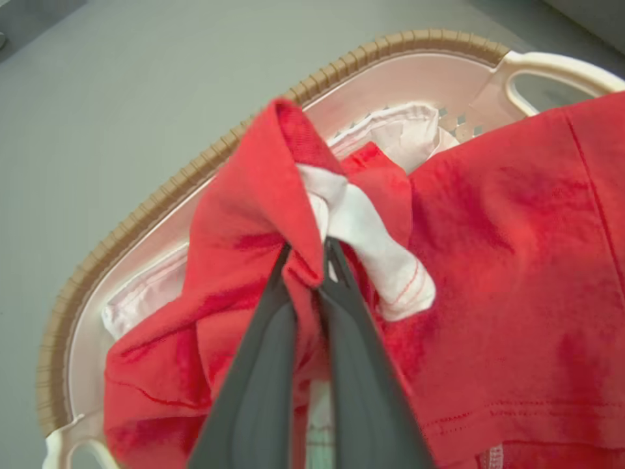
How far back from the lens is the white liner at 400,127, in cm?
21.9cm
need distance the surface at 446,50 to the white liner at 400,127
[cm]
5.5cm
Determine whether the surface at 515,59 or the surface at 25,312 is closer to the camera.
the surface at 515,59
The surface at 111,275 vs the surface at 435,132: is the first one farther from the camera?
no
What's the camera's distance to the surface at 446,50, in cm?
17.5cm
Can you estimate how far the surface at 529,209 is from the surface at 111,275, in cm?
21.3cm
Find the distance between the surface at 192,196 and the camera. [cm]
16.7cm
